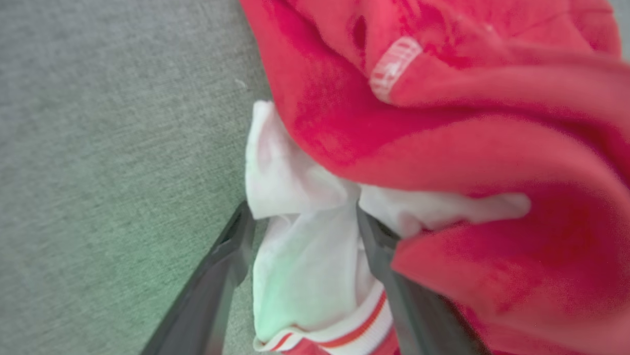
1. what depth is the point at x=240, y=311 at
Around 108 millimeters
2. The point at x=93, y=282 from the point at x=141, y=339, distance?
Around 30 millimeters
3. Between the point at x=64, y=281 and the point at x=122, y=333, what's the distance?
Around 29 millimeters
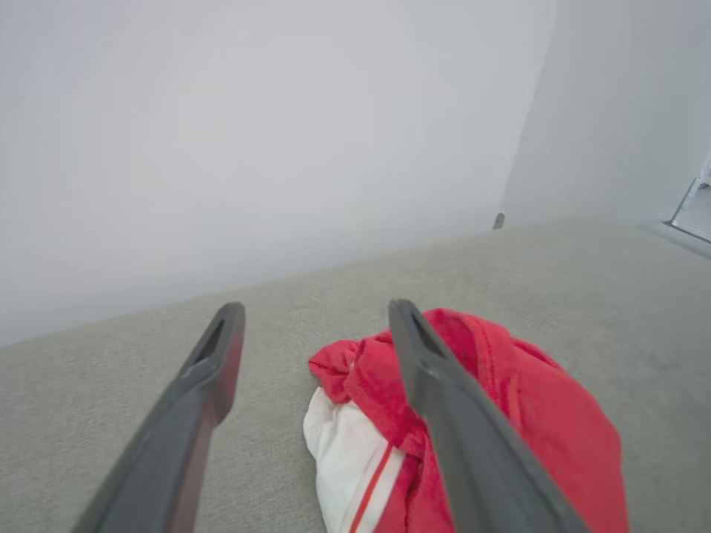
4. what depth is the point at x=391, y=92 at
Around 530 millimeters
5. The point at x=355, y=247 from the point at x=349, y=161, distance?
Around 164 millimeters
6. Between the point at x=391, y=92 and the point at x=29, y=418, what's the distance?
Around 561 millimeters
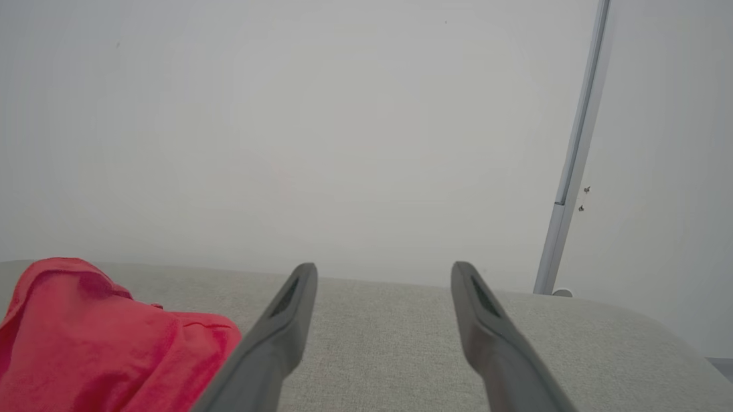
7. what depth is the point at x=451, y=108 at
Around 574 millimeters
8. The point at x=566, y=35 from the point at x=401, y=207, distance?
Around 394 millimeters
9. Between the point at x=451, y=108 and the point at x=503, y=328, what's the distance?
Around 549 millimeters
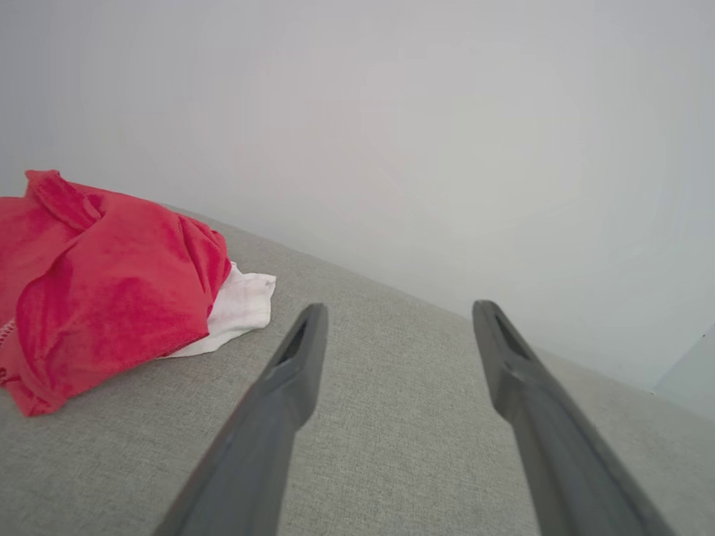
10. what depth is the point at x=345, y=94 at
Around 506 millimeters
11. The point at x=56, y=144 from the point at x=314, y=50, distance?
Around 411 millimeters
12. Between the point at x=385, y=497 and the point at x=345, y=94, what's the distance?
Around 476 millimeters
